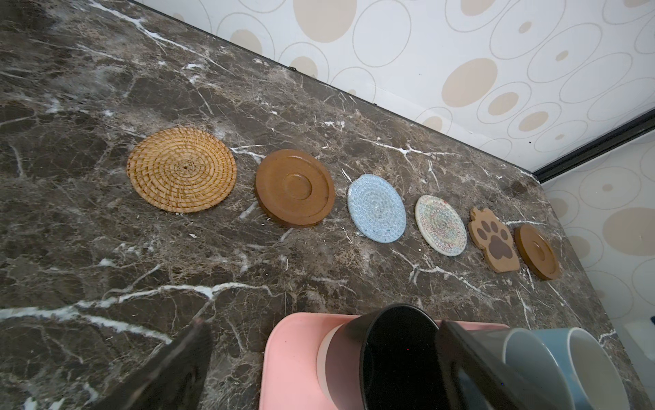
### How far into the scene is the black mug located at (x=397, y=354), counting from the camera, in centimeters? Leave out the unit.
21.9

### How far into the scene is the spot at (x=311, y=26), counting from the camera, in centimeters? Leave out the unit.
40.6

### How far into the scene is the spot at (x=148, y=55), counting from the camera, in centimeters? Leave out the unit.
31.4

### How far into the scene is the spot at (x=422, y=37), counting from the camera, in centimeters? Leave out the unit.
42.3

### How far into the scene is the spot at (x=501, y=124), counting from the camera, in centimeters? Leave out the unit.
57.7

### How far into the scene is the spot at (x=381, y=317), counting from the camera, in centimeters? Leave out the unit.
17.9

